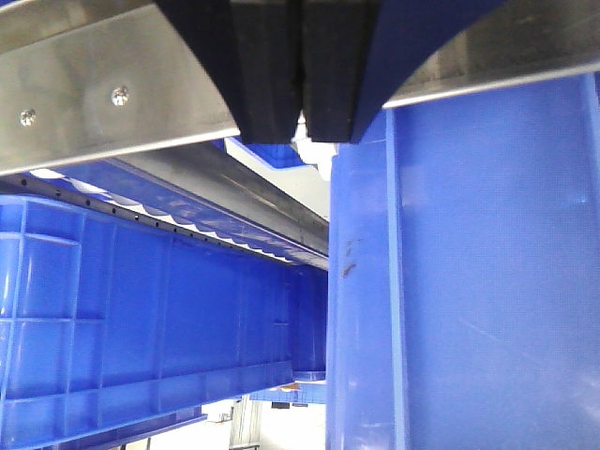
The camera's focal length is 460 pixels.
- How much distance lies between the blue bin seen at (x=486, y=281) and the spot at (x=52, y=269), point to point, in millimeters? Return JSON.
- {"estimate_mm": 285}
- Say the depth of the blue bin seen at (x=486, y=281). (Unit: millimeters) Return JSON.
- {"estimate_mm": 176}
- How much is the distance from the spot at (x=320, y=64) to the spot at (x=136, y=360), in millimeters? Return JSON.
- {"estimate_mm": 357}
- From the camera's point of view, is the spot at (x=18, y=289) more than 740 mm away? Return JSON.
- {"estimate": false}
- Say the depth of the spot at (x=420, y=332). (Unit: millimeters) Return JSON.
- {"estimate_mm": 181}
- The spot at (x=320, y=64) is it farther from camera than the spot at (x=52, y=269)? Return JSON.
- {"estimate": false}
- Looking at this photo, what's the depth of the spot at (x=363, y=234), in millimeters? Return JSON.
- {"estimate_mm": 204}
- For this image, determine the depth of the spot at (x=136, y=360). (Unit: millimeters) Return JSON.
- {"estimate_mm": 383}
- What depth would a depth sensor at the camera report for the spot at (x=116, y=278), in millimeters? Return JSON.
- {"estimate_mm": 372}
